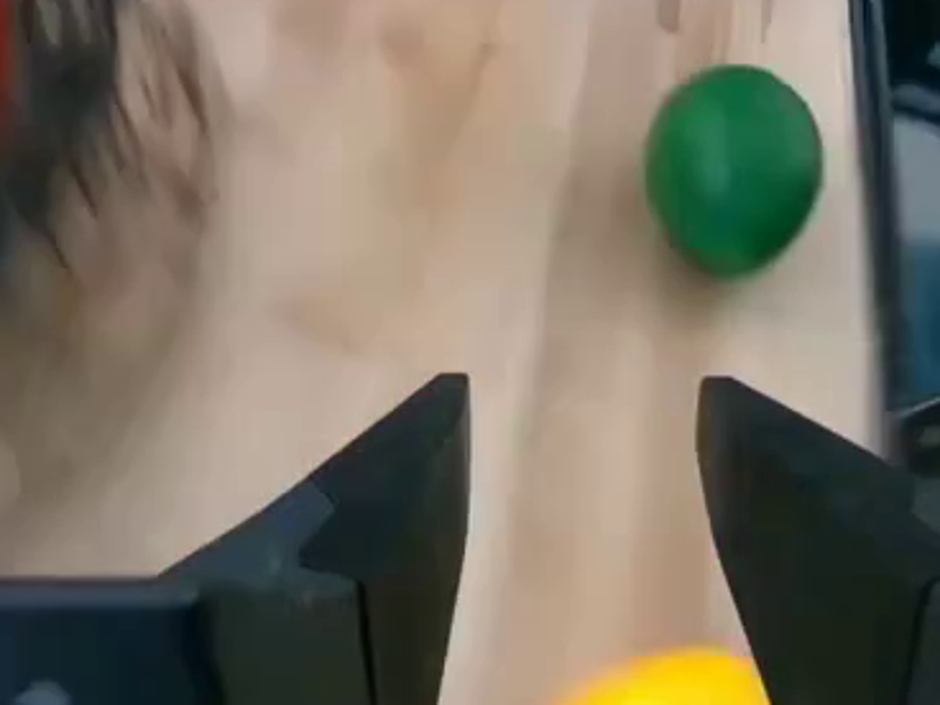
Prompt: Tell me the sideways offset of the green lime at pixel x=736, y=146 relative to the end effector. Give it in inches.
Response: 2.7 in to the right

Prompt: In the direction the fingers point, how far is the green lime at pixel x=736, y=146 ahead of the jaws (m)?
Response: 0.196 m

